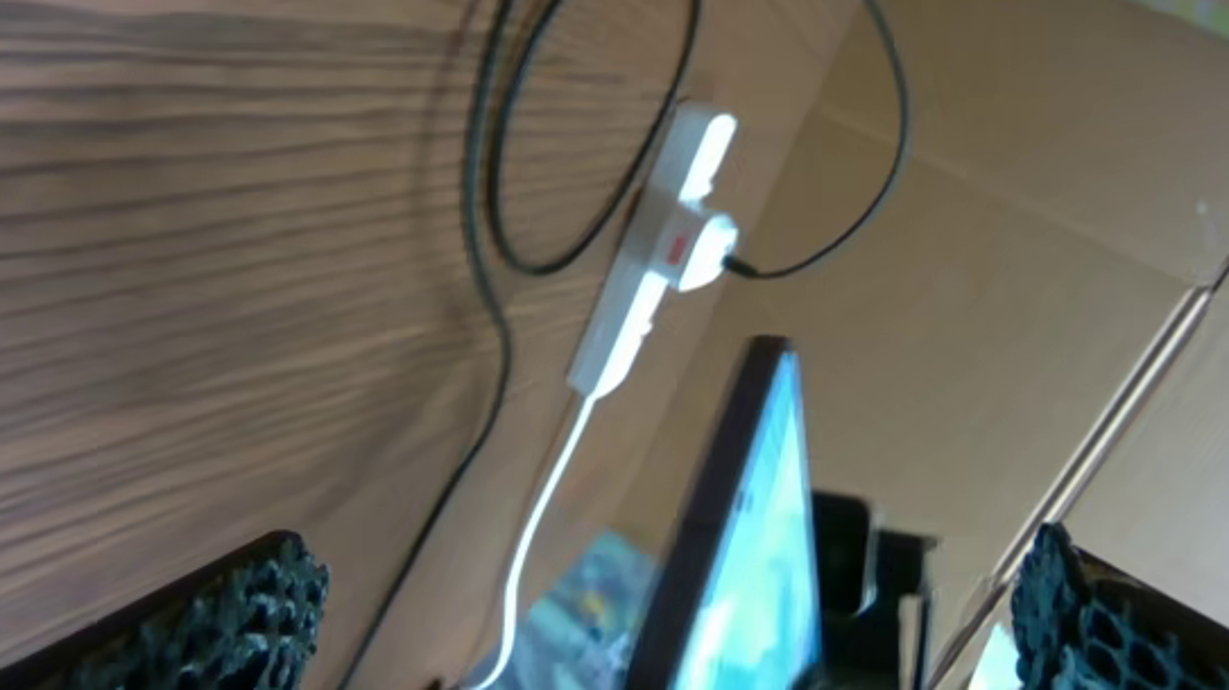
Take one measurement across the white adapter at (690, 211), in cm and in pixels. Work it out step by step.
True size: about 19.7 cm
Edges: (621, 381), (730, 115)
Apparent size = sqrt((730 - 621)^2 + (381 - 115)^2) = 287 px
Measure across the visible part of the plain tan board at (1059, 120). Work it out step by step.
True size: about 19.9 cm
Edges: (1026, 199), (1112, 0)
Apparent size = sqrt((1112 - 1026)^2 + (199 - 0)^2) = 217 px
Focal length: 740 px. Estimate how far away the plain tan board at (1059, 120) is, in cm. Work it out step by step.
Distance from the camera = focal length * true size / apparent size = 740 * 19.9 / 217 = 67.9 cm
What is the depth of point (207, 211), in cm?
18.3
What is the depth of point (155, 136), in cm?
16.1
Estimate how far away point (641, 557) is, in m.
0.962
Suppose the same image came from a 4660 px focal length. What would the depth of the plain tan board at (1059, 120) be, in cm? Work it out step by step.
Distance from the camera = focal length * true size / apparent size = 4660 * 19.9 / 217 = 427.3 cm
